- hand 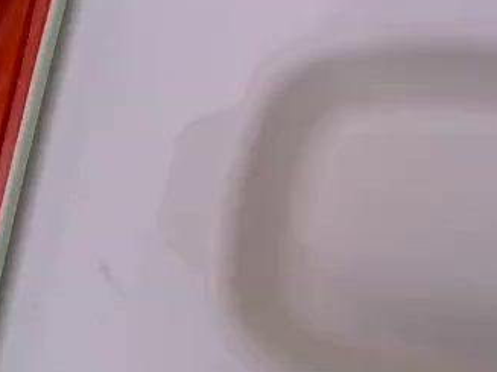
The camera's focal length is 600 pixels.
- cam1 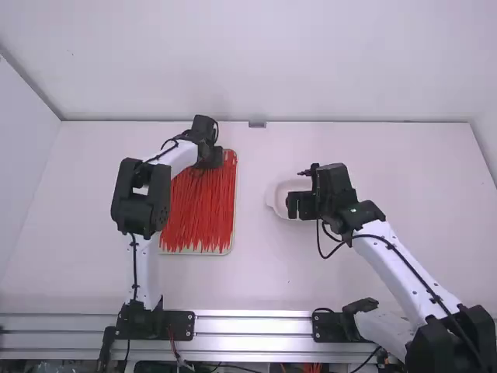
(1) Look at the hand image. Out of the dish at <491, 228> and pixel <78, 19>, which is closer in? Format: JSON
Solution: {"result": "dish at <491, 228>"}
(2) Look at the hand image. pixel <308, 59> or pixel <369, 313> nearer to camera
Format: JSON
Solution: {"result": "pixel <369, 313>"}
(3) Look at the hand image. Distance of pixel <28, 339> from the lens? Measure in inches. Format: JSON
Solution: {"result_in": 11.6}
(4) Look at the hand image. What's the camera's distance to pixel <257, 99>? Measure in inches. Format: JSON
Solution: {"result_in": 11.2}
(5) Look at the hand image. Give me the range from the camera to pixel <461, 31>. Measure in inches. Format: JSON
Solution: {"result_in": 10.3}
